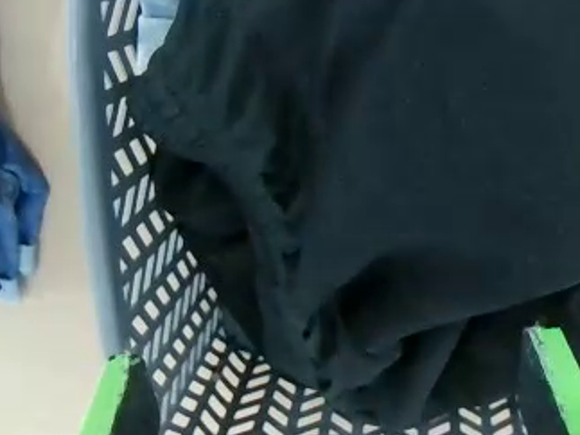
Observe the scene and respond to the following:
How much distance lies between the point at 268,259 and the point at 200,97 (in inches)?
2.54

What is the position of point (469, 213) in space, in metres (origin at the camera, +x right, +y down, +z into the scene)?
(0.037, -0.001, 0.132)

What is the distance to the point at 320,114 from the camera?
0.165 meters

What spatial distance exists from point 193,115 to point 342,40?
0.185 feet

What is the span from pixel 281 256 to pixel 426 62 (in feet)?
0.301

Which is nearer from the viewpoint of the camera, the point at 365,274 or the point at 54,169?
the point at 365,274

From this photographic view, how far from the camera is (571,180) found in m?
0.130

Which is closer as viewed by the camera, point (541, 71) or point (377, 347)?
point (541, 71)

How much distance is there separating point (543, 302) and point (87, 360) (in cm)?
32.8

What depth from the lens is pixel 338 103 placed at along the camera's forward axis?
155 mm

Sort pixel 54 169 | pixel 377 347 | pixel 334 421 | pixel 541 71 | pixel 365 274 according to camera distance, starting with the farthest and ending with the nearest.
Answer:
pixel 54 169 > pixel 334 421 > pixel 377 347 > pixel 365 274 > pixel 541 71

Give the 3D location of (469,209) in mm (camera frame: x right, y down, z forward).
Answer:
(37, -2, 132)

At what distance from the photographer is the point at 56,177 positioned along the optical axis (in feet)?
1.185

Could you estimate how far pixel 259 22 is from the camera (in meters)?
0.167

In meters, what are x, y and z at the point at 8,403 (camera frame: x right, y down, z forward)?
(-0.214, 0.139, 0.448)

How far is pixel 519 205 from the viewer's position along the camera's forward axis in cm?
13.0

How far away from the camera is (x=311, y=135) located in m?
0.172

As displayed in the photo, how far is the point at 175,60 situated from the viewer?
0.605ft

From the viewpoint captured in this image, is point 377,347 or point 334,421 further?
point 334,421

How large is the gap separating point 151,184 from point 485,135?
0.512ft

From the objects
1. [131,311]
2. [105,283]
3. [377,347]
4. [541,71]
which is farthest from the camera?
[131,311]

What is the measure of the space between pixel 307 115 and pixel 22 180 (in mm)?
236

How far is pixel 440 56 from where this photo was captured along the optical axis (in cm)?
13.6
